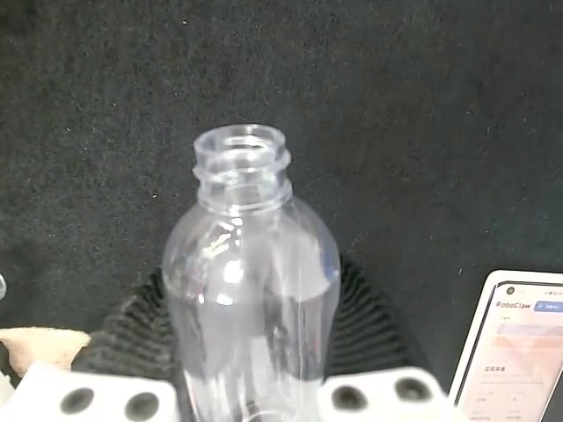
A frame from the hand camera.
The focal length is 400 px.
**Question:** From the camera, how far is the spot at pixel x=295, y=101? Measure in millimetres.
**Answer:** about 194 mm

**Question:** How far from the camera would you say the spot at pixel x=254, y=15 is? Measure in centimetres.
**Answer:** about 18.1 cm

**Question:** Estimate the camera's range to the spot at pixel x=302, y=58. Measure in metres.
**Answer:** about 0.189 m

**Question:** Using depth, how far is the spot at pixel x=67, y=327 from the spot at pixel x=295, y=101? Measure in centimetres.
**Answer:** about 16.8 cm

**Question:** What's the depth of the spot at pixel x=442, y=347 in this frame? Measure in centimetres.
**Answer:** about 25.3 cm

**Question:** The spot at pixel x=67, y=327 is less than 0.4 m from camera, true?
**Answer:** yes

